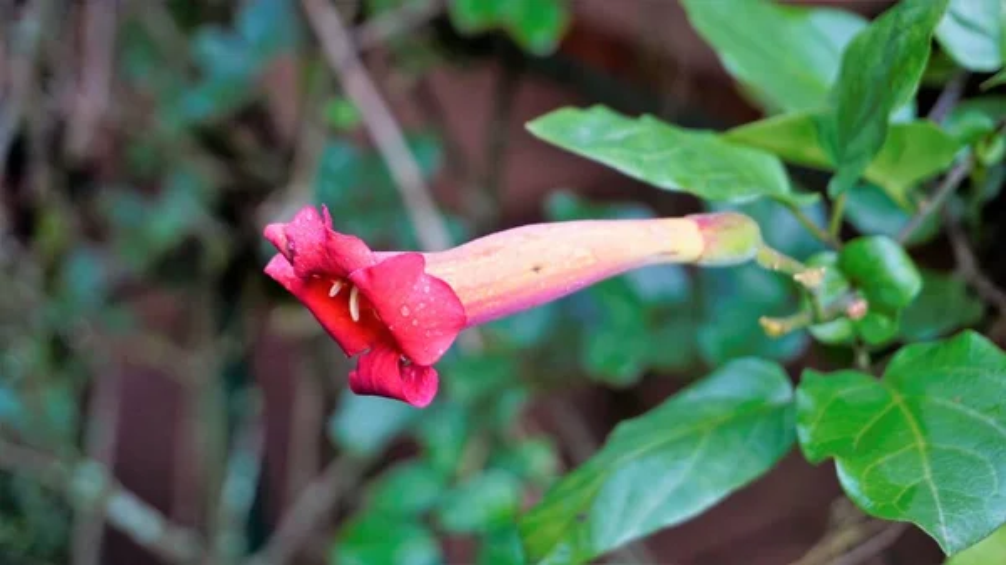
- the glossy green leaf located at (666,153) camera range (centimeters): 21.8
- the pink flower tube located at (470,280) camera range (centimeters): 20.2
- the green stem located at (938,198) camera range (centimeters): 24.0
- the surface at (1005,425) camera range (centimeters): 19.4
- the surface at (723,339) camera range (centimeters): 29.7
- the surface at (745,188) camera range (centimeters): 22.2
